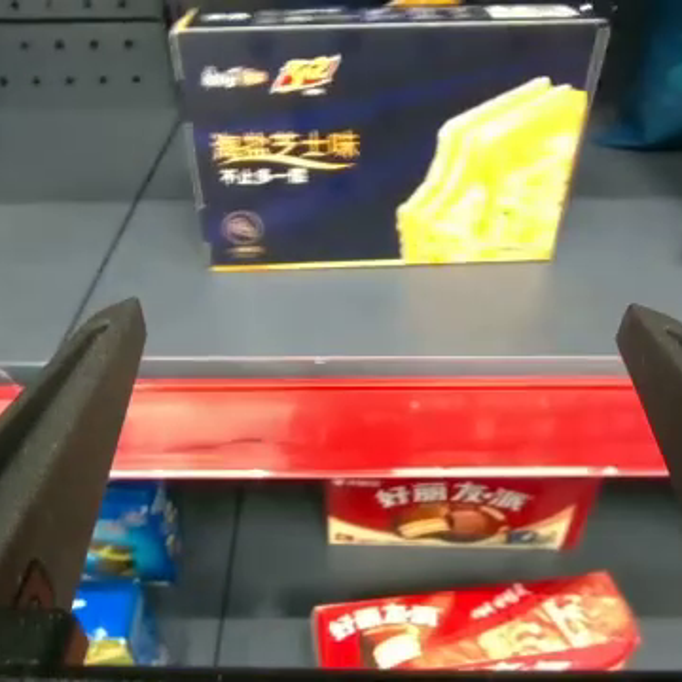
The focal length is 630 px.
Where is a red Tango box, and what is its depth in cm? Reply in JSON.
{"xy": [554, 624], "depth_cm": 49.2}
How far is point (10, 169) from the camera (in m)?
0.38
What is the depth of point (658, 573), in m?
0.63
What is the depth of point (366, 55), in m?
0.26
